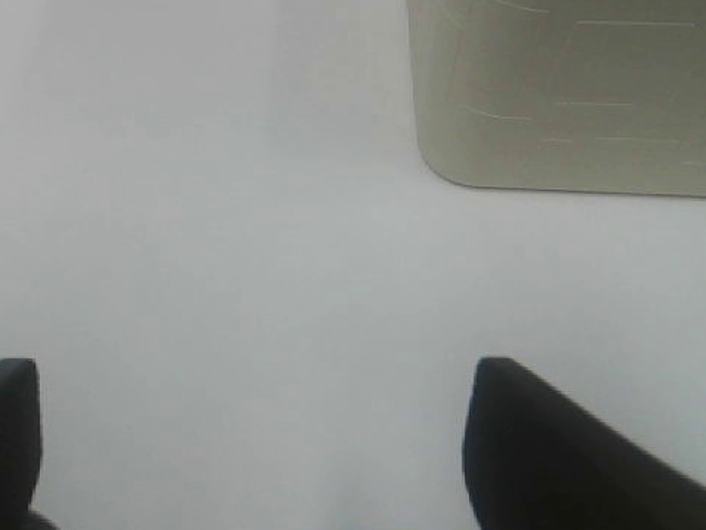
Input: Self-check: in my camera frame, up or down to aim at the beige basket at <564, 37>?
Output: up
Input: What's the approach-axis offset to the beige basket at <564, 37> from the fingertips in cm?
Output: 21.5
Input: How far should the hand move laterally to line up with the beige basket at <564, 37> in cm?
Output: right 13.5
